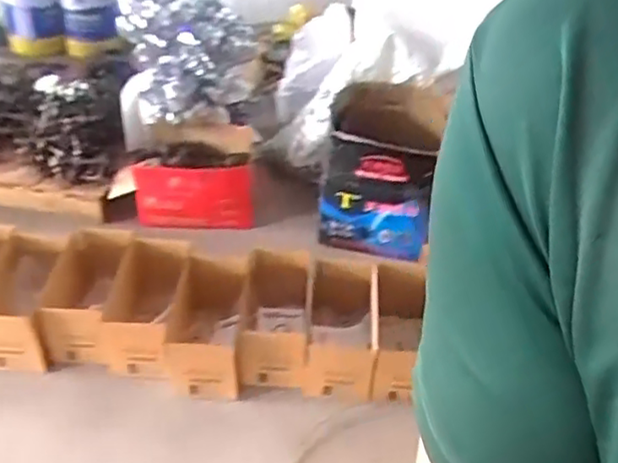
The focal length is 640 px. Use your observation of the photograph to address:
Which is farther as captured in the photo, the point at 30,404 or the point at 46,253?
the point at 46,253

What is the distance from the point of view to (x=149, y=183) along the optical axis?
7.245 feet

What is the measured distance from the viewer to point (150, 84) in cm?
232.4

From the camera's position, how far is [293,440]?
5.480 ft

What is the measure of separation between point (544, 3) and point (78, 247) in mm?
1898

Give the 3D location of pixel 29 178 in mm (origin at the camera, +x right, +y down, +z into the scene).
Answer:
(-1033, -195, 2373)

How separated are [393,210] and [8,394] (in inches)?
48.97

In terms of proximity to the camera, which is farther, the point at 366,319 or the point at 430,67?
the point at 430,67

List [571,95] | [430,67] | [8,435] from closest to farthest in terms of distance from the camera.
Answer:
[571,95] < [8,435] < [430,67]

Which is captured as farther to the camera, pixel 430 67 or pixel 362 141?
pixel 430 67

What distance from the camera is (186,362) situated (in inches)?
65.42

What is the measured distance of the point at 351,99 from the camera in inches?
82.35

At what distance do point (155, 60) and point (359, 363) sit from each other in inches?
51.43

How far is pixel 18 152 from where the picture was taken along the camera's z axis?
2428mm

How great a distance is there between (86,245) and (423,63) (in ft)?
4.190

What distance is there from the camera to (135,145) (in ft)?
8.131

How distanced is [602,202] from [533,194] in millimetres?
24

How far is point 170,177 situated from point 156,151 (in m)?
0.305

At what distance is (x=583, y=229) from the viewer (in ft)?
0.688

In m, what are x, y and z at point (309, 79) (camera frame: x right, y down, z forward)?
(0.002, -0.582, 2.470)

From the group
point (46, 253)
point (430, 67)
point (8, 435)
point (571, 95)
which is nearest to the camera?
point (571, 95)

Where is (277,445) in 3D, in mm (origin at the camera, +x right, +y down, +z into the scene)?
(-82, 552, 1658)

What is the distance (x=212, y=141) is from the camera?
2.373 m
